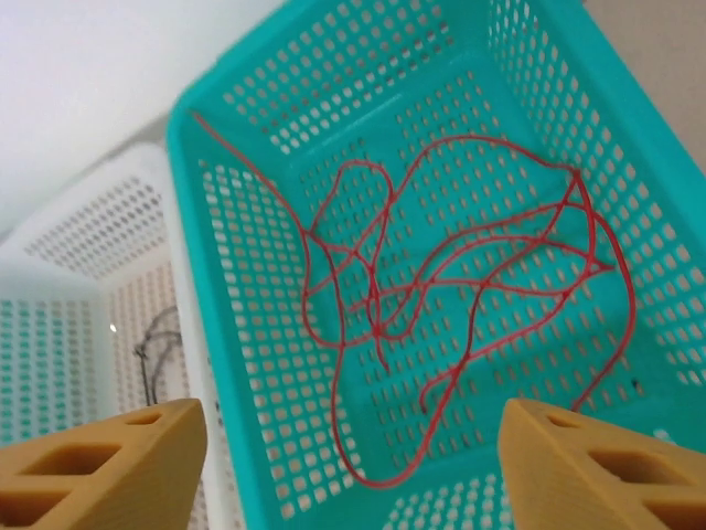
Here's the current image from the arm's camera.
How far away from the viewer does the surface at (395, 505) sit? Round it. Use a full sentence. From where the picture was taken, the surface at (395, 505) is about 28 cm away.
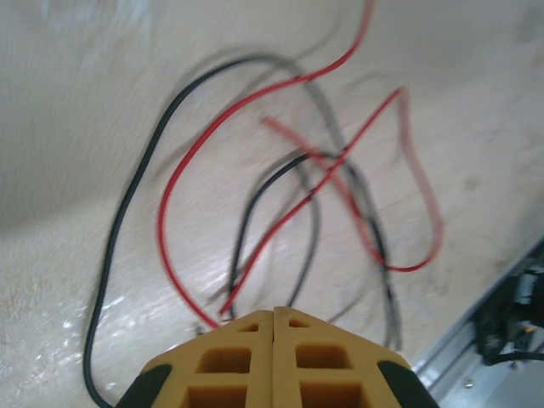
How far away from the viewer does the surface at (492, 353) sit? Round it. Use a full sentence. From where the picture was taken, the surface at (492, 353) is about 35 cm away.
